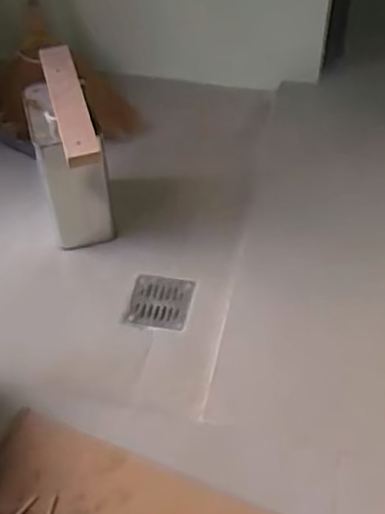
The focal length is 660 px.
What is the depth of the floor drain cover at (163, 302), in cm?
107.6
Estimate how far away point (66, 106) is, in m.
1.017
